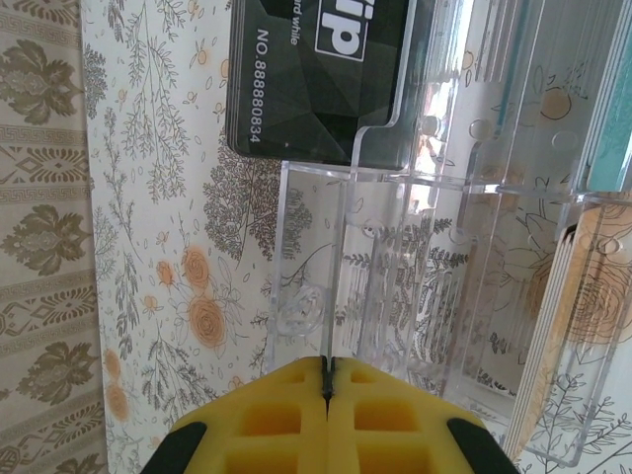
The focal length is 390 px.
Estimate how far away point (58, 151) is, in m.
0.359
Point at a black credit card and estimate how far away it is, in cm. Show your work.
Position in the image: (314, 63)
Edges: (230, 74), (396, 83)
Apparent size = √((396 − 230)² + (83 − 74)²) = 166 px
True size ≈ 4.4 cm
Depth = focal length × true size ÷ apparent size = 390 × 4.4 ÷ 166 = 10.3 cm
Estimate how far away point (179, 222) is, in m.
0.290
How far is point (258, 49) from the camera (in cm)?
9.5
